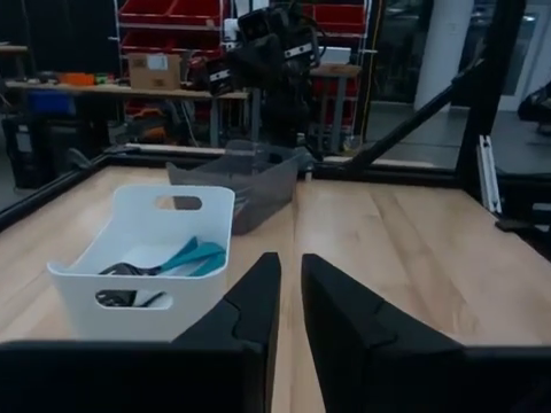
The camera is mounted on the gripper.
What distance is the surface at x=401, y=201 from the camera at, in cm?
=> The range from the camera to the surface at x=401, y=201 is 66.9 cm.
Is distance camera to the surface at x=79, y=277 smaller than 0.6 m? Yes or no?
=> yes
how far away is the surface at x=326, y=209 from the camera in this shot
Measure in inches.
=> The surface at x=326, y=209 is at a depth of 24.2 in.
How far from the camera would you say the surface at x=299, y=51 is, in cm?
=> Relative to the camera, the surface at x=299, y=51 sits at a depth of 53.8 cm.
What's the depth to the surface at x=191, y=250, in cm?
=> The camera is separated from the surface at x=191, y=250 by 43.8 cm.
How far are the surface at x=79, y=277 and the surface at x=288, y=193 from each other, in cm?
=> A string stretched from the surface at x=79, y=277 to the surface at x=288, y=193 would measure 39.6 cm.
